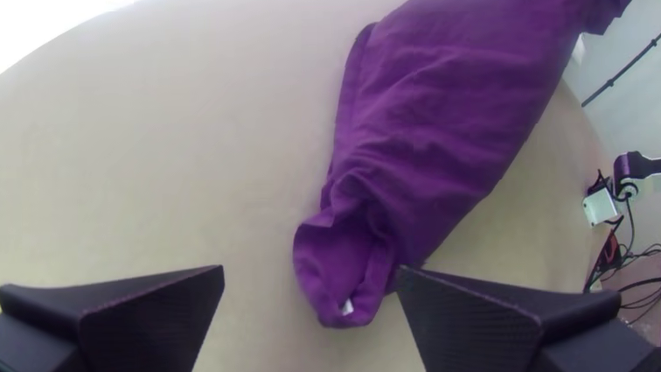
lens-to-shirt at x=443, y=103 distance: 22.2 centimeters.
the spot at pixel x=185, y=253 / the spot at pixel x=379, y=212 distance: 16.9 centimeters.
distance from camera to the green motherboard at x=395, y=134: Not in view.
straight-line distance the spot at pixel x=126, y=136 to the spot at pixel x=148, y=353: 28.7 centimeters.
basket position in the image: Not in the image.
